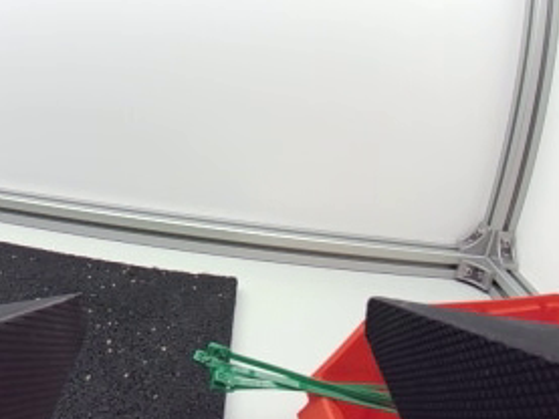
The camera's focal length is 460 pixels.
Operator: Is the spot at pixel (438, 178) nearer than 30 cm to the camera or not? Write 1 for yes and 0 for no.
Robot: 0
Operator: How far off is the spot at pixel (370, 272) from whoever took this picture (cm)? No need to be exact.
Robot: 62 cm
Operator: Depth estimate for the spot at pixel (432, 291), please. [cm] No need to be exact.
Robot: 59 cm
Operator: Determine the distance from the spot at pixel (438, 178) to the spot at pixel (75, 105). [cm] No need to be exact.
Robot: 52 cm
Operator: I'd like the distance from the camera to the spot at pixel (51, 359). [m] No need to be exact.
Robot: 0.08 m
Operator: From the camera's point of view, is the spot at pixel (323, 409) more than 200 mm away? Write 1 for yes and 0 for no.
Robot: 1
